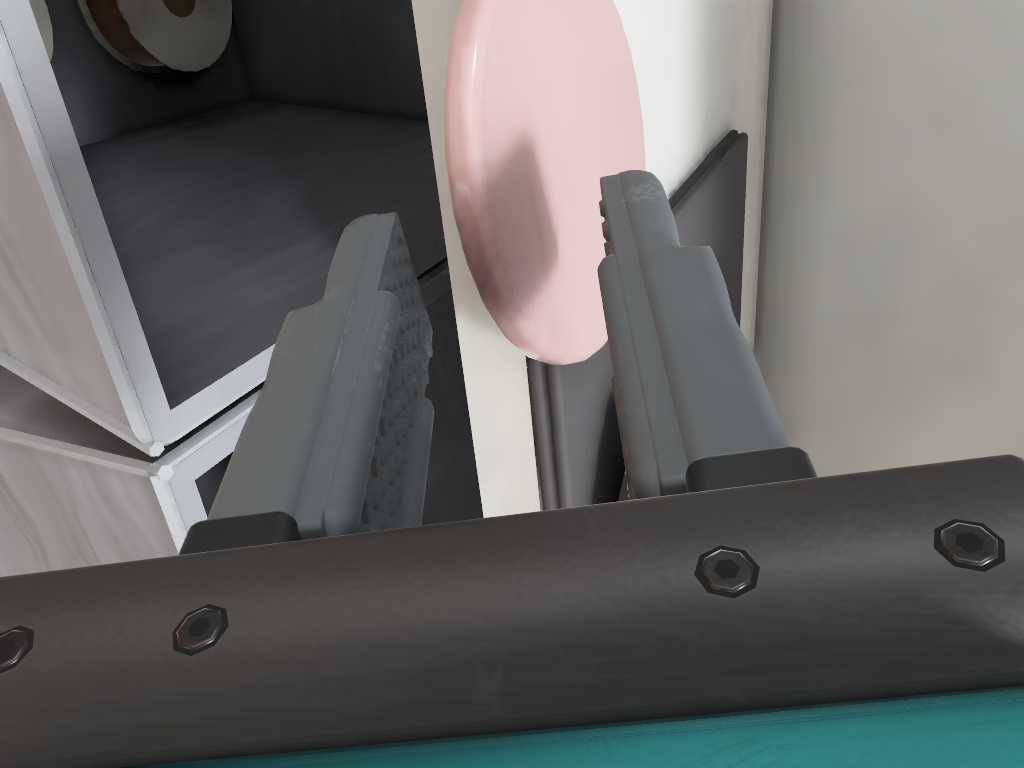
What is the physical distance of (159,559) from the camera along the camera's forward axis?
73 millimetres

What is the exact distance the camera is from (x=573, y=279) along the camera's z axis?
0.182 m

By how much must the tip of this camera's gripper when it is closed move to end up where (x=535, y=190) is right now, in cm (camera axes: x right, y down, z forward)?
(0.5, -1.6, 1.2)

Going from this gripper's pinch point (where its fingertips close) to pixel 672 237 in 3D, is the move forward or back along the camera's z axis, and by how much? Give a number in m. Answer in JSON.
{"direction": "back", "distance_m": 0.030}

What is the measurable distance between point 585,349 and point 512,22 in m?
0.074

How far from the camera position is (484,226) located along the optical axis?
14.8 centimetres

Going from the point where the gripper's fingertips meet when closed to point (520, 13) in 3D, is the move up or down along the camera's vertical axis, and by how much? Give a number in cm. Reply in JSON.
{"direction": "up", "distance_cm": 4.8}

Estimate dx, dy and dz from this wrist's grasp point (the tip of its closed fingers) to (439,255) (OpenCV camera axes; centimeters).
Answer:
(-3.1, -3.1, 18.9)

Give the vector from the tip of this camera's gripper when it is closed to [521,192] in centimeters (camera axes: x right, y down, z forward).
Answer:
(0.2, -1.4, 0.6)

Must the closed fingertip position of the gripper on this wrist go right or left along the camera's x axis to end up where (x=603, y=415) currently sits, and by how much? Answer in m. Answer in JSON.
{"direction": "right", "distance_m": 0.027}

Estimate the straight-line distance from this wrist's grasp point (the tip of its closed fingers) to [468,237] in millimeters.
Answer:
9

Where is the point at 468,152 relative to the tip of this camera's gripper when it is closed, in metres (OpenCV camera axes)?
(-0.008, -0.018, -0.009)

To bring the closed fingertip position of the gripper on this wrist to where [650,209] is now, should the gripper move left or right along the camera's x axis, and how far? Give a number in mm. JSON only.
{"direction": "right", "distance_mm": 22}

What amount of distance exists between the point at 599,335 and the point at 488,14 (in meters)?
0.081

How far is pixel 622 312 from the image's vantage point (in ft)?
0.354

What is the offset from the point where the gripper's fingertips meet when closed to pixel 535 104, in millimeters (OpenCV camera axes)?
(5, -33, 10)

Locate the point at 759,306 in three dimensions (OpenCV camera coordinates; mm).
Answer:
(162, -51, 518)

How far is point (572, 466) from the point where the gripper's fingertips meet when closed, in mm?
80

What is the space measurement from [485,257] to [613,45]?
82 millimetres

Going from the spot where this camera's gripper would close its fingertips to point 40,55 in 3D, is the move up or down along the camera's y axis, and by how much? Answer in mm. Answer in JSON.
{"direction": "up", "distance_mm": 50}
